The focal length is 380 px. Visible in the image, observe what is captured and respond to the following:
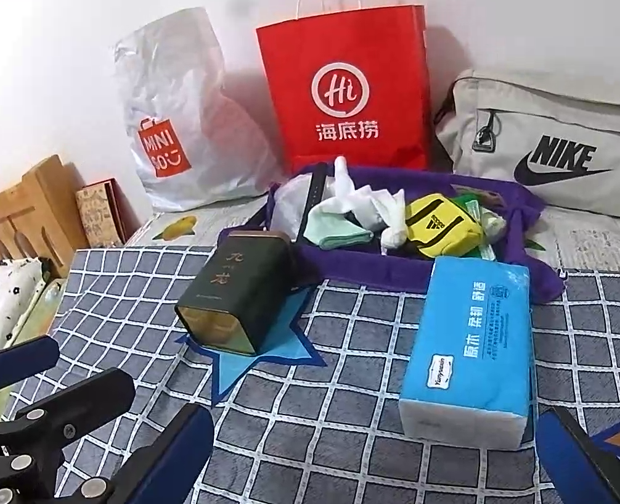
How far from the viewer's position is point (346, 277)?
40.7cm

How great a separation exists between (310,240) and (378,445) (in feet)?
0.766

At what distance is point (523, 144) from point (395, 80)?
0.195 meters

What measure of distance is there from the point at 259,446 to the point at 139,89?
509 mm

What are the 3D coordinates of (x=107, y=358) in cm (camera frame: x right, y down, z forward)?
(-24.9, 11.7, 39.9)

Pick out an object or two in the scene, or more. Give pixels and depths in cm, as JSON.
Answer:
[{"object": "purple fabric tray", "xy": [367, 264], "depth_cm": 38.5}, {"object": "dark tin", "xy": [234, 298], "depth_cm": 33.8}]

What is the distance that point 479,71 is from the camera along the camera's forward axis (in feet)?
1.512

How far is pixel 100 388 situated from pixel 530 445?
0.894 ft

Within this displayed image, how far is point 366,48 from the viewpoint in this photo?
0.466 m

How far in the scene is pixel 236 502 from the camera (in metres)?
0.240

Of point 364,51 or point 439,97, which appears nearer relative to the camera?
point 364,51

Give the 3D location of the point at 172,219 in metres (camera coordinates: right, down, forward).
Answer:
(-0.245, -0.062, 0.643)

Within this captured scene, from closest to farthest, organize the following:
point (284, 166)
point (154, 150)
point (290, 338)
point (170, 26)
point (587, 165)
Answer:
point (290, 338) → point (587, 165) → point (170, 26) → point (154, 150) → point (284, 166)

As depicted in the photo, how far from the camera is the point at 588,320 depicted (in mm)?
287

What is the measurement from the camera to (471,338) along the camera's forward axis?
24.6 centimetres

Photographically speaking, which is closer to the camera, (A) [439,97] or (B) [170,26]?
(B) [170,26]

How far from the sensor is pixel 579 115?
0.403 metres

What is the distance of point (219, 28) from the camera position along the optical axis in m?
0.622
